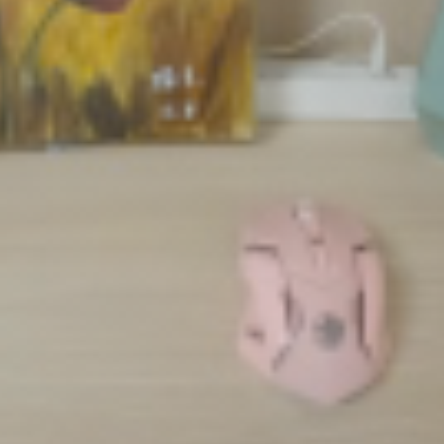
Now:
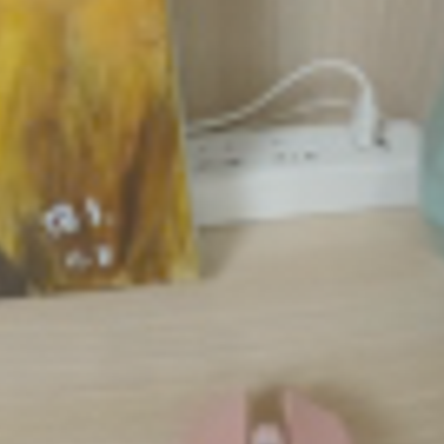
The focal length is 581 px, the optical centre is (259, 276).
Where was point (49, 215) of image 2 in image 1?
[157, 74]
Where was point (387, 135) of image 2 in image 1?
[395, 71]
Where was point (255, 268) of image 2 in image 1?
[293, 142]
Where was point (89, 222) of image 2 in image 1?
[184, 82]
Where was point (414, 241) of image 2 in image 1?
[411, 141]
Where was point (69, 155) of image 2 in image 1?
[178, 34]
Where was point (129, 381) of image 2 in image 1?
[198, 191]
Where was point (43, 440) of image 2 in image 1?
[130, 220]
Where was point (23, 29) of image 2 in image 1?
out of view
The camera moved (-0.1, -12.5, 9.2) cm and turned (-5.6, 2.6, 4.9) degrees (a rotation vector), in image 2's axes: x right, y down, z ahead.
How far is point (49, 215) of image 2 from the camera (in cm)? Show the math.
Match in image 1: (157, 74)
Lens distortion: too large to triangulate
Depth ≈ 23.8 cm
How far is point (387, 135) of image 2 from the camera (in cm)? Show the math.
Match in image 1: (395, 71)
Lens distortion: too large to triangulate
Depth ≈ 31.6 cm
